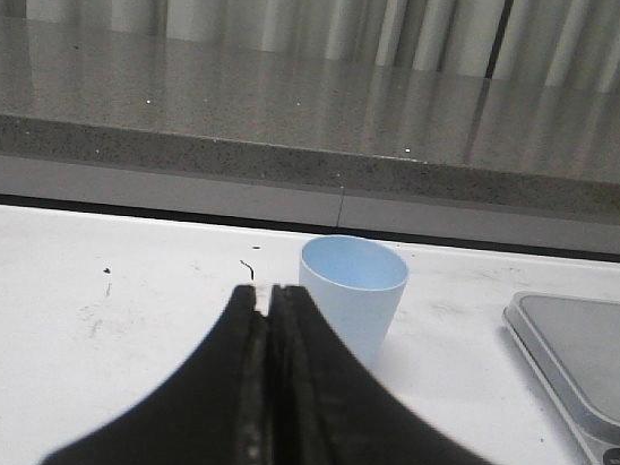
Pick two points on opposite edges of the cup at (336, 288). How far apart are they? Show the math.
Physical size: about 6.8 cm
Opposite edges: (299, 273), (394, 312)
Size in the image = sqrt((394 - 299)^2 + (312 - 273)^2) = 103 px
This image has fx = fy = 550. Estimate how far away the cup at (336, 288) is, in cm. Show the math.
Distance from the camera = focal length * physical size / size in the image = 550 * 6.8 / 103 = 36.3 cm
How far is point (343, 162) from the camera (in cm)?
57.2
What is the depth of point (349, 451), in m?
0.064
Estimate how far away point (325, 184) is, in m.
0.582
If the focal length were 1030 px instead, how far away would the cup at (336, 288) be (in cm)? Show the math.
Distance from the camera = focal length * physical size / size in the image = 1030 * 6.8 / 103 = 68.0 cm
